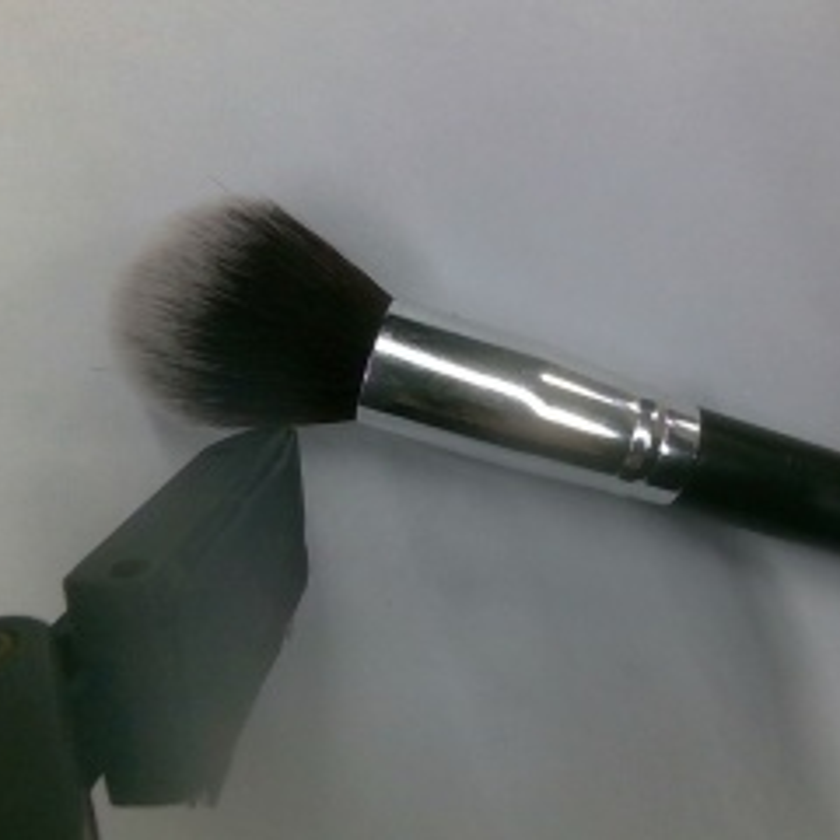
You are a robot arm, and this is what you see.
<question>How much length does the silver ferrule have, in cm? Round it. Number only.</question>
<answer>5</answer>
<question>Along the viewing direction, how far away is the silver ferrule, in cm? Round it. Number only.</question>
<answer>11</answer>
<question>Planning a pinch grasp: is the silver ferrule narrower than the 4 centimetres finger gap? (Y/N)</question>
<answer>Y</answer>
<question>How far back from the lens is the makeup brush at x=274, y=341, in cm? Round it. Number only.</question>
<answer>11</answer>
